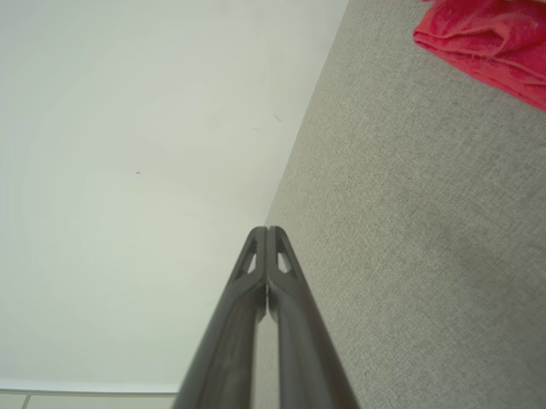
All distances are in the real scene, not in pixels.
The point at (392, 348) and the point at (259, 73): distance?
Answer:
I get 466 millimeters.
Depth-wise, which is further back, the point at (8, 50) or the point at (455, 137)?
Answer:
The point at (8, 50), it's more distant.
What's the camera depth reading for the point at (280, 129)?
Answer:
Depth: 567 millimeters.
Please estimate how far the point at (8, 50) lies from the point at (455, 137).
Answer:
Roughly 591 millimeters.
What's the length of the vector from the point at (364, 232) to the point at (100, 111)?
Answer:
My estimate is 491 millimeters.
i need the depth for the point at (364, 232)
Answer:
The point at (364, 232) sits about 218 millimeters away.
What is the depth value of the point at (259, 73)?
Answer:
Approximately 507 millimeters.
